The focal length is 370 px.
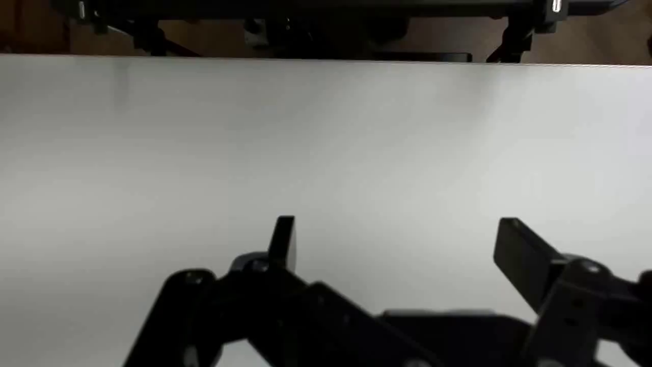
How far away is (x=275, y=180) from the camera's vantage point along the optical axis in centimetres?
49.6

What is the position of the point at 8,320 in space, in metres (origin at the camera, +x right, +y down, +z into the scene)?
(-0.516, 0.219, 0.604)

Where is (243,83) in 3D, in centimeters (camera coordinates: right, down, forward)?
(-10.9, -13.2, 48.5)

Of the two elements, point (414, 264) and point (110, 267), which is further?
point (110, 267)

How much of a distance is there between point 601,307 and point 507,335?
2.9 cm

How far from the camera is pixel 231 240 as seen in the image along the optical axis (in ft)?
1.706

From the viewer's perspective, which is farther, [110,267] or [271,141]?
[110,267]

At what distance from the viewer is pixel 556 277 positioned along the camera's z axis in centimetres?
11.7

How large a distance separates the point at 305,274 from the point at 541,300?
1.313ft

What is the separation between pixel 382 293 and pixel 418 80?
0.273m

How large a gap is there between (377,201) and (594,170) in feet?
0.808

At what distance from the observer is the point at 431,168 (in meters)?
0.456

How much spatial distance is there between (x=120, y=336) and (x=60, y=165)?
0.898 feet

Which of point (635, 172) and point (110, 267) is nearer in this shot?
point (635, 172)

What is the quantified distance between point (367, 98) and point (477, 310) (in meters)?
0.298

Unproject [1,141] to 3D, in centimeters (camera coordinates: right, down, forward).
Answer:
(-49.5, -6.6, 56.8)

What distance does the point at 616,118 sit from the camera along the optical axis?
1.352ft

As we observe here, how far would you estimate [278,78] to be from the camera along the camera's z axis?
475mm

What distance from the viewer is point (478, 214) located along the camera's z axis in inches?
17.83

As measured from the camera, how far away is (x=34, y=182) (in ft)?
1.859

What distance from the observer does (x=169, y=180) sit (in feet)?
1.723
